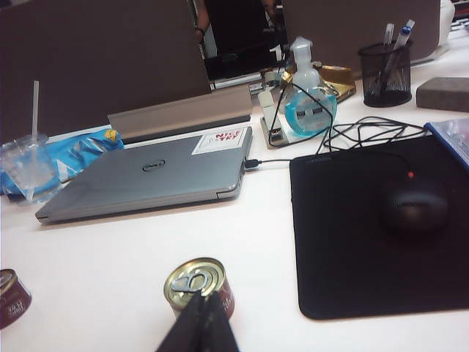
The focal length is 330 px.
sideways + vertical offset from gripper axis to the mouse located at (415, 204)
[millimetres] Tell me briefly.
Shift 166 mm right and 101 mm down.
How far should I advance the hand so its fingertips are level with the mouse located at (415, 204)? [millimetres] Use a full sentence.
Along the tool axis, the mouse located at (415, 204) sits beyond the tool tip by 189 mm.
